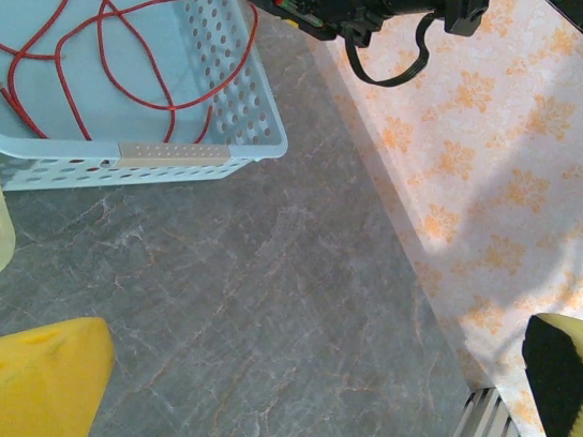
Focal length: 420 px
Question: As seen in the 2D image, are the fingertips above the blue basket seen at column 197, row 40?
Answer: no

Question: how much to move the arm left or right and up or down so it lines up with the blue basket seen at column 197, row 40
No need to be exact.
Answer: 11 centimeters to the left; 2 centimeters up

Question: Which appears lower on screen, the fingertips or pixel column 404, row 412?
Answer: pixel column 404, row 412

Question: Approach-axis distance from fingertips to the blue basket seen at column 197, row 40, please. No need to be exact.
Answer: ~35 centimeters

